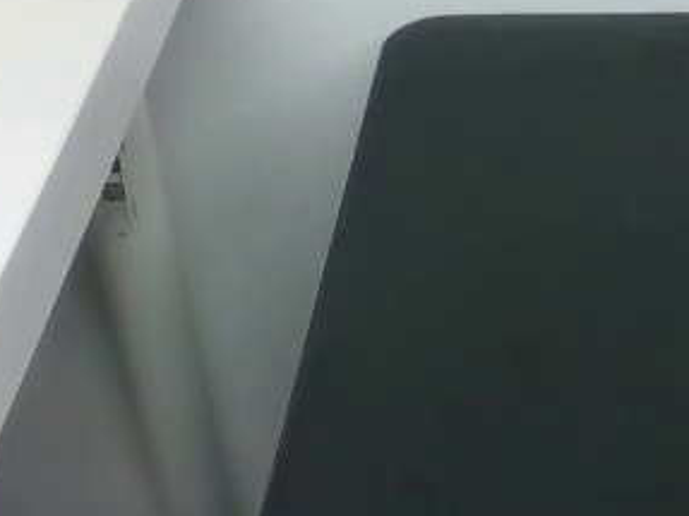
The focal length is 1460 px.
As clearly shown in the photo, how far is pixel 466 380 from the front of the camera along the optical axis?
1.751 ft

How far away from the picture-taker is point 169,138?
2.672 ft

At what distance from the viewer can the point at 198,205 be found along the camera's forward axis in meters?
0.84

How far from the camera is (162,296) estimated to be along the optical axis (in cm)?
81.9

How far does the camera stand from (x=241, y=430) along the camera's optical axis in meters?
0.95

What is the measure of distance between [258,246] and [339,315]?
290 mm

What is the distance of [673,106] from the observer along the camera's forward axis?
0.66 metres

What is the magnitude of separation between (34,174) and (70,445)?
0.41 metres

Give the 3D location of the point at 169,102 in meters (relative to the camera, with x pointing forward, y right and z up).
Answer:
(0.800, -0.095, 0.085)

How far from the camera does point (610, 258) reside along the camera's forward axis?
58.2cm

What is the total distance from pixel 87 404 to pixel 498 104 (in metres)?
0.34

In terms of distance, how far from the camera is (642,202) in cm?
60.8

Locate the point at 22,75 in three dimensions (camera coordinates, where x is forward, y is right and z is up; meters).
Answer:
(0.574, -0.125, 0.071)

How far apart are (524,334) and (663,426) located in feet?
0.22

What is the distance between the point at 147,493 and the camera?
3.010ft

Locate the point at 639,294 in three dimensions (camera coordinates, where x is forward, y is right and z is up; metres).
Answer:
(0.562, 0.114, -0.014)

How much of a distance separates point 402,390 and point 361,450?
3.3 centimetres
